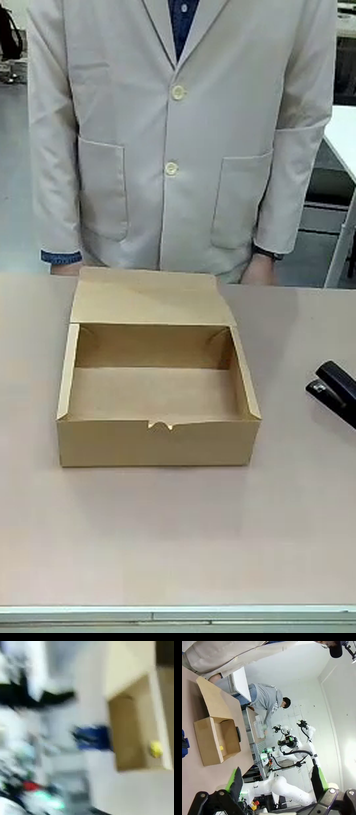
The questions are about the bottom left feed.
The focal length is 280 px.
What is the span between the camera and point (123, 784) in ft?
2.79

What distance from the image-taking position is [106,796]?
3.278 ft

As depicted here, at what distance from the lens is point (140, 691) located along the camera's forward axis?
654mm

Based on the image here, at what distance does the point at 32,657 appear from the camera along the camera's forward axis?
2176 mm

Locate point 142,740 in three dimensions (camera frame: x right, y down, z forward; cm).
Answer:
(14.3, 2.9, 71.7)

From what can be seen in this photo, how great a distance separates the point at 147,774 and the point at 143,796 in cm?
7.0

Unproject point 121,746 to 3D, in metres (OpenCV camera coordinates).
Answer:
(0.085, 0.044, 0.690)

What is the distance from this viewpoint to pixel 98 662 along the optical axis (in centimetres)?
93.4

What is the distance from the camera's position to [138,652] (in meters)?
0.55

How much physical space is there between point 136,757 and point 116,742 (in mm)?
69

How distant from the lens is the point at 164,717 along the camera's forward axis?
18.53 inches

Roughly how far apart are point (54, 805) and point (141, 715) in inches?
75.16

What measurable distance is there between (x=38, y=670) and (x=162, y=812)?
1585 millimetres

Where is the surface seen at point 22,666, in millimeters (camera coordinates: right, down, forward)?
(-1203, -1173, 5124)

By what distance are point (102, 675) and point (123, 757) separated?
34.1 centimetres

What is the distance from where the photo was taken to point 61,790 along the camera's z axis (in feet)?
7.85

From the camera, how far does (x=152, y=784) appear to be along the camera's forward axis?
2.252 ft
